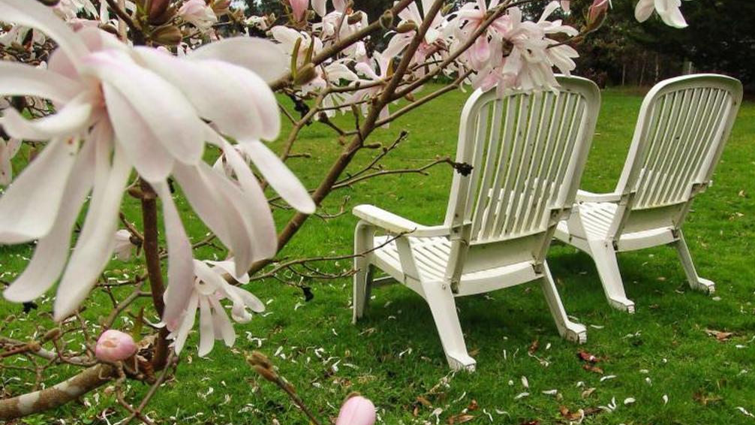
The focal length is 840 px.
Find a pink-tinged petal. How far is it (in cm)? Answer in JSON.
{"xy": [94, 227], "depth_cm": 26.0}
